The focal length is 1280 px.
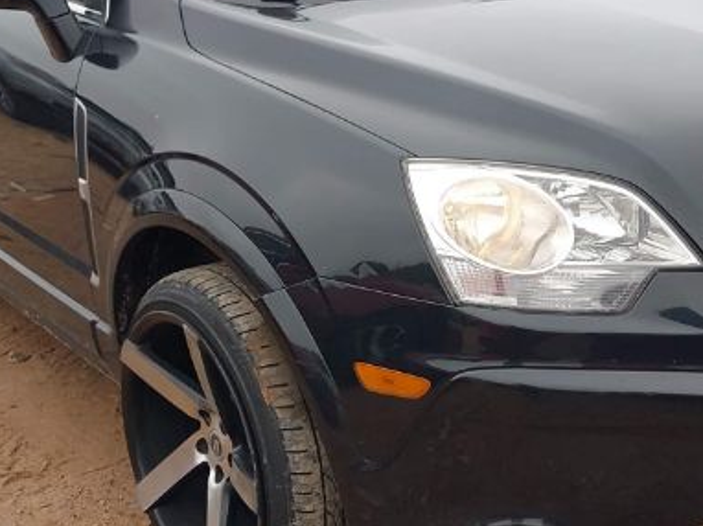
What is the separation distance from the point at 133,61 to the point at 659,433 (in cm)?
143

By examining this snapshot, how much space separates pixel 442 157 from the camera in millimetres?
2206

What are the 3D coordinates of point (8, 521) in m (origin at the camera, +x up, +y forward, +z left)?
(-0.66, 3.30, 0.88)

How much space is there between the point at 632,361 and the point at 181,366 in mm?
1101

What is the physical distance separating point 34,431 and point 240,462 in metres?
1.44

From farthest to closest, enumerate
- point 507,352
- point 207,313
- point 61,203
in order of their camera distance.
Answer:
point 61,203 > point 207,313 > point 507,352

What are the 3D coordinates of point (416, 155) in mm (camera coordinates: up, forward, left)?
(186, 2214, -113)

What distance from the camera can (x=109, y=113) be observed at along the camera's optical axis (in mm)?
2861

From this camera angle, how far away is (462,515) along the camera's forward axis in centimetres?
221

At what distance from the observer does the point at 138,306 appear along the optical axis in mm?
2824

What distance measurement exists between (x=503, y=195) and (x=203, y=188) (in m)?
0.66

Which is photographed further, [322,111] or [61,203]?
[61,203]

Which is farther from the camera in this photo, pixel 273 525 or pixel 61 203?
pixel 61 203

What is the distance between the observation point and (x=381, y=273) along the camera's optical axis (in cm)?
218

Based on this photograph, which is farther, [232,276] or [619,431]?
[232,276]

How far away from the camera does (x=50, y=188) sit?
3204 mm

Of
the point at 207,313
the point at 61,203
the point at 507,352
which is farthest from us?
the point at 61,203

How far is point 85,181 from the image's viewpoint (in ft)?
9.80

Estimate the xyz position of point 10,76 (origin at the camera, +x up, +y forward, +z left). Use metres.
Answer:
(0.48, 3.33, 0.88)

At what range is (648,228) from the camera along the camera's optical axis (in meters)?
2.14

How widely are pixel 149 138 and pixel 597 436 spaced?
3.82 ft

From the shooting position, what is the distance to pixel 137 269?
2.95 meters

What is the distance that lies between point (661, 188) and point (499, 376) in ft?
1.37
